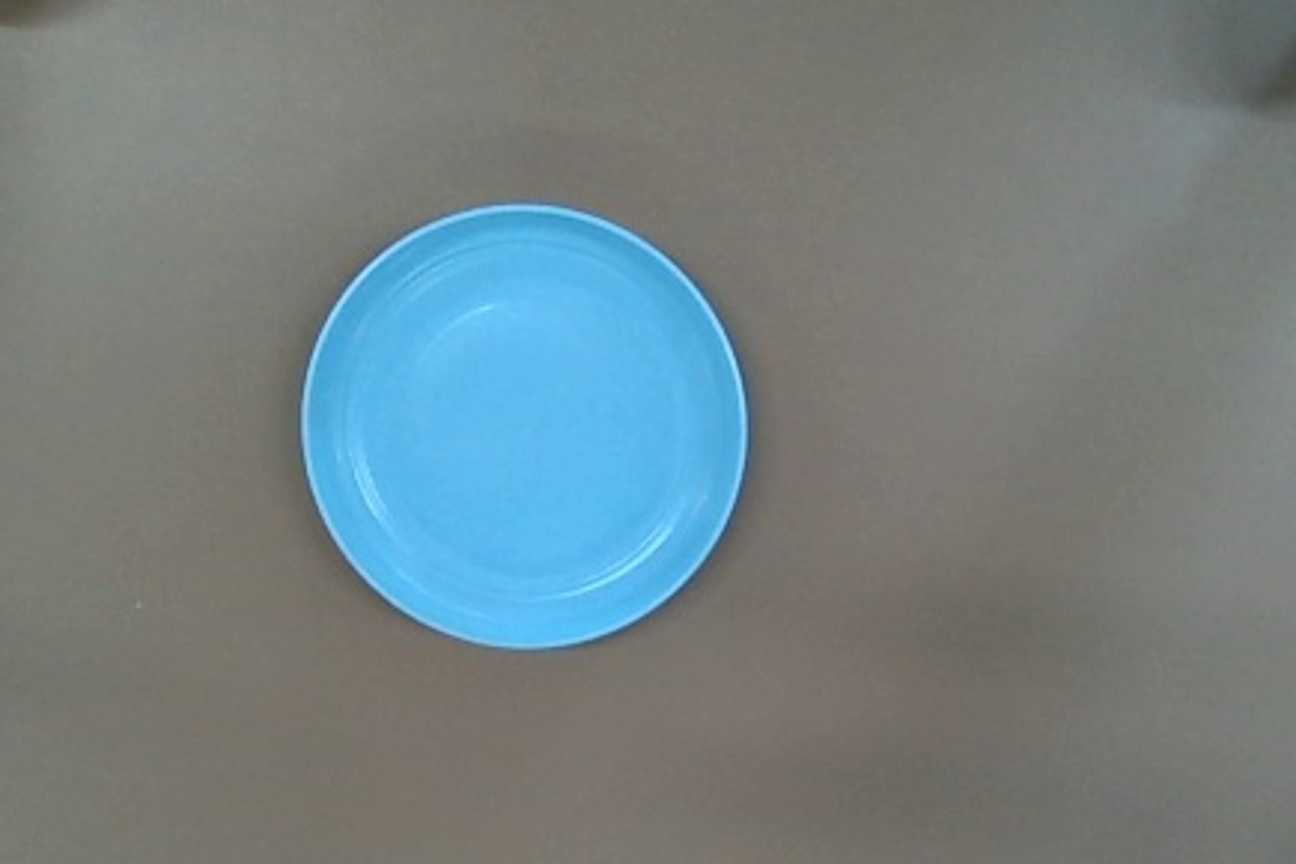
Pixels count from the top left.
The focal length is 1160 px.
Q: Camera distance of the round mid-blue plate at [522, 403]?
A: 53.2 cm
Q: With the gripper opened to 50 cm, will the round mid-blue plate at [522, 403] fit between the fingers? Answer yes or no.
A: Yes
